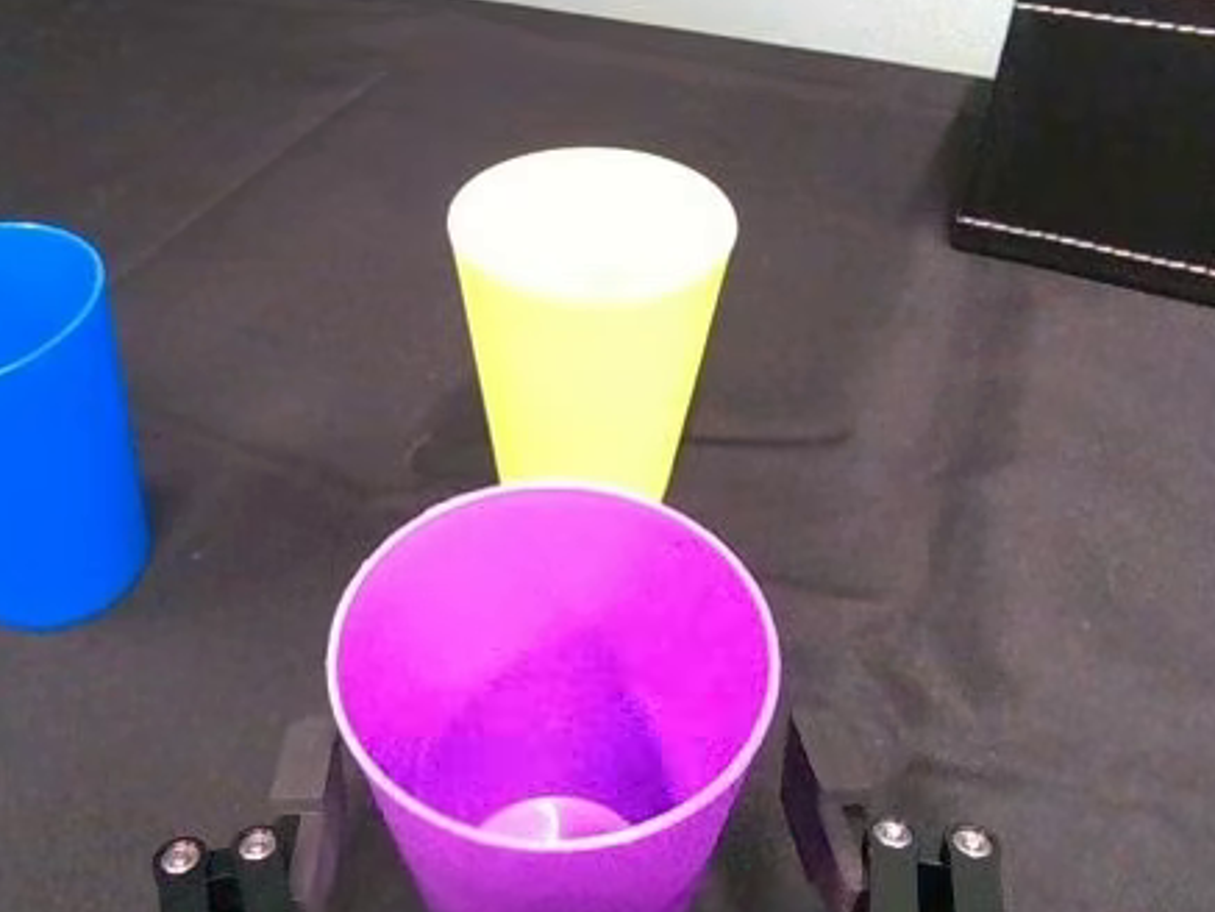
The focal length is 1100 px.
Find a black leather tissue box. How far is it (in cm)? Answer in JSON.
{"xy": [1180, 115], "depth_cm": 31.8}
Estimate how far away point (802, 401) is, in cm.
31.9
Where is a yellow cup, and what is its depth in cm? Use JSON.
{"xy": [590, 254], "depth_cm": 27.8}
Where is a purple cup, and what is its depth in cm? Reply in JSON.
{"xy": [554, 657], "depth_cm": 19.9}
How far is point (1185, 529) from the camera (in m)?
0.276
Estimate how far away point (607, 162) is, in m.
0.265
